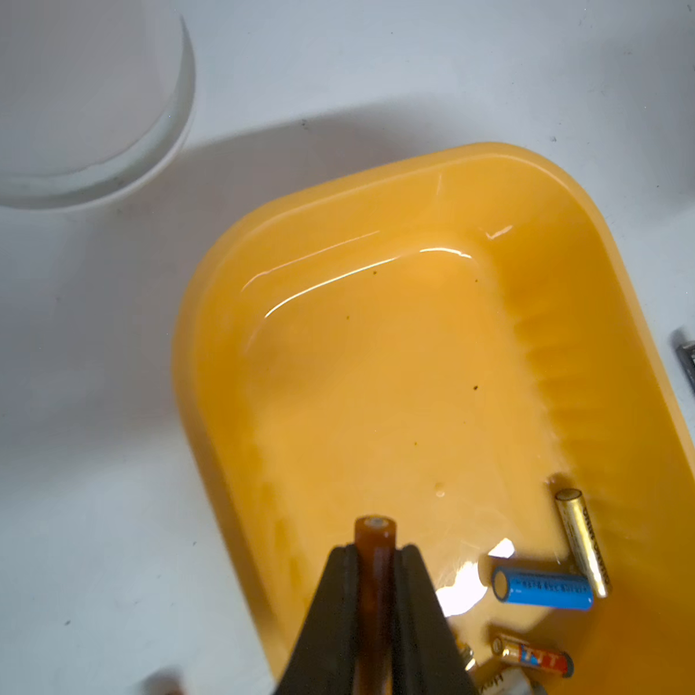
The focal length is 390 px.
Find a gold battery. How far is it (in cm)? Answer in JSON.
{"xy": [582, 545], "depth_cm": 19.7}
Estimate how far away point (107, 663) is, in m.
0.150
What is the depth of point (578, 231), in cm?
15.8
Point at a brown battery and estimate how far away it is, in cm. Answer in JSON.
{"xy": [374, 533], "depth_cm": 8.4}
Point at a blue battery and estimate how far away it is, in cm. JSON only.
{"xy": [541, 589], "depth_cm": 18.7}
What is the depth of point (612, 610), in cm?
19.9
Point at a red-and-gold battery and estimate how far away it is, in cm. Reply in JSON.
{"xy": [531, 655], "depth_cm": 18.6}
